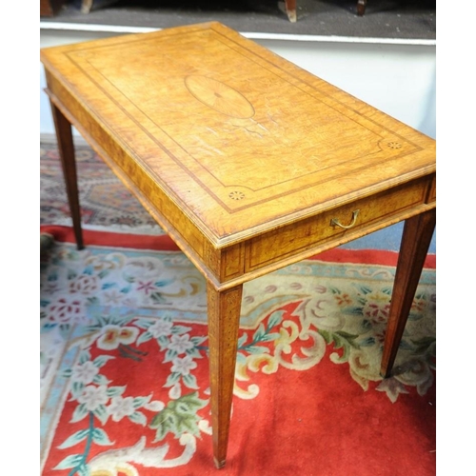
Figure out the length of the table drawer seen at 330,227. 0.47 meters
Depth of the table drawer seen at 330,227 from the viewer? 2.04 meters
